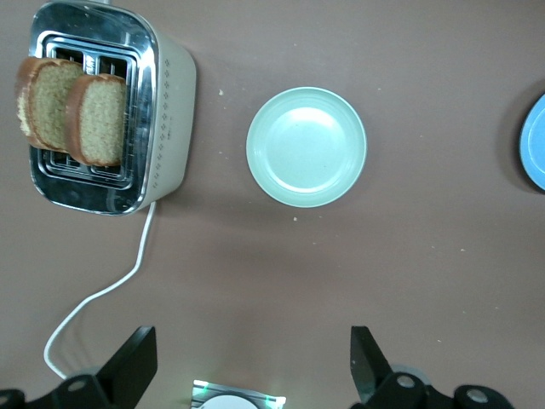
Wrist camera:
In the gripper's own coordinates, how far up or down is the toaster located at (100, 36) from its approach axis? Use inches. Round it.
9in up.
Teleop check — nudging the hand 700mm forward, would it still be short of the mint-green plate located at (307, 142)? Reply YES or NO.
NO.
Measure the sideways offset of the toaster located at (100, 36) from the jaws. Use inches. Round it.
7in to the left.
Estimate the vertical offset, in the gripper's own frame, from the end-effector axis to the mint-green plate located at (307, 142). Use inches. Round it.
5in up.
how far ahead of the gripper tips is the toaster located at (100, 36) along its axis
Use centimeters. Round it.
~23cm.
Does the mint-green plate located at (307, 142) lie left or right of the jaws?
Right.
